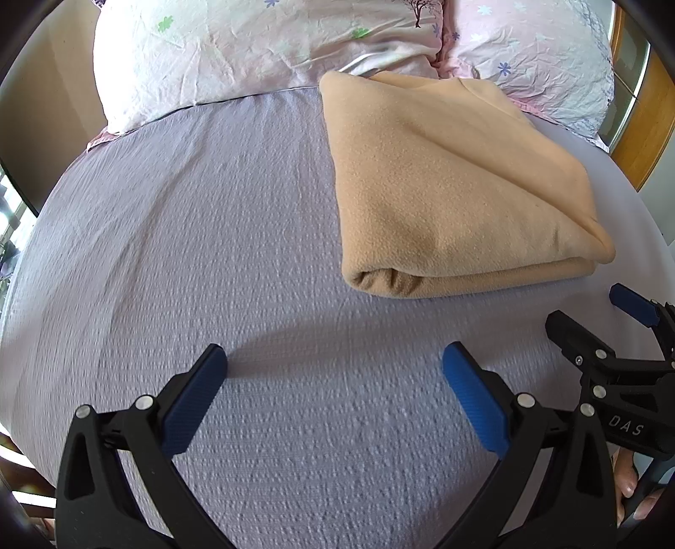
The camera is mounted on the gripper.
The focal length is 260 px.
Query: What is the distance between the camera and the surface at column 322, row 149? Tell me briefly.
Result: About 7.2 inches from the camera.
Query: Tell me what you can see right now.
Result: I see a folded tan fleece-like item lying on a greyish-lilac bed sheet, with floral pillows behind it, black and blue gripper fingers in front, and part of another gripper and a person's fingers at the right.
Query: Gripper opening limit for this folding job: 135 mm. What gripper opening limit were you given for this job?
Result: 135 mm
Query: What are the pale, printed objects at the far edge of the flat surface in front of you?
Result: They are pillows with a light floral print.
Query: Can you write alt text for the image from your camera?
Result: Wide-angle view past black gripper jaws with blue pads, showing a folded tan cloth on a bed near patterned pillows.
